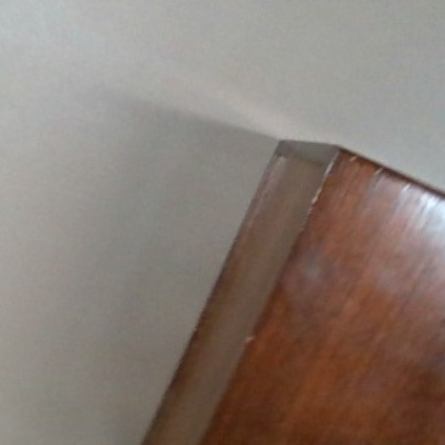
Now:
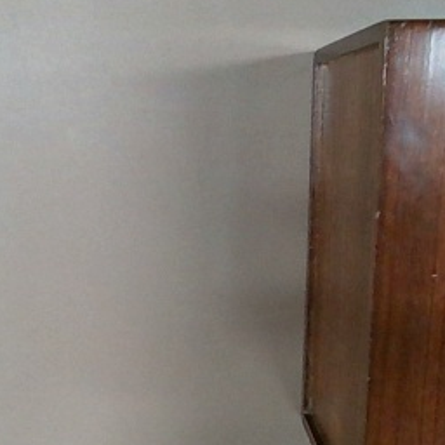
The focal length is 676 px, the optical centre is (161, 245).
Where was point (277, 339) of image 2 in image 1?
[127, 405]
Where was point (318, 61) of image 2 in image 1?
[280, 151]
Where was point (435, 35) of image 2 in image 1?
[380, 183]
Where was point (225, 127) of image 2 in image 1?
[162, 175]
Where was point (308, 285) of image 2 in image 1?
[179, 365]
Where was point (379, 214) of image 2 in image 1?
[251, 340]
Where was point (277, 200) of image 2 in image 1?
[184, 269]
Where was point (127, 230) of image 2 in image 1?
[23, 234]
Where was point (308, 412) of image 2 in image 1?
out of view
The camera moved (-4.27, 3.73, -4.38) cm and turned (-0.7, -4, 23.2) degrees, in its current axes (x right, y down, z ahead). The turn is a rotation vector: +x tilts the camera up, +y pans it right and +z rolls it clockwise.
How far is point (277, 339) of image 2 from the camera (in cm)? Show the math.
Same point in image 1: (127, 405)
Lens distortion: small
Without the rotation = (127, 405) rotated by (0.7, 4, -23.2) degrees = (237, 388)
Disparity in y = 388 − 339 = 49 px
Pixels from centre = 388 − 245 = 143 px
Depth = (focal length × move down − pixels from centre × move ahead) ÷ disparity = (676 × 3.73 − 143 × (-4.38)) ÷ 49 = (2521.48 − (-626.34)) ÷ 49 = 3147.82 ÷ 49 = 64.2 cm
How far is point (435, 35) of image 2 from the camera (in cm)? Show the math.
Same point in image 1: (380, 183)
Lens distortion: small
Without the rotation = (380, 183) rotated by (0.7, 4, -23.2) degrees = (387, 80)
Disparity in x = 387 − 435 = -48 px
Pixels from centre = 387 − 161 = 226 px
Depth = (focal length × move right − pixels from centre × move ahead) ÷ disparity = (676 × (-4.27) − 226 × (-4.38)) ÷ (-48) = (-2886.52 − (-989.88)) ÷ (-48) = -1896.64 ÷ (-48) = 39.5 cm
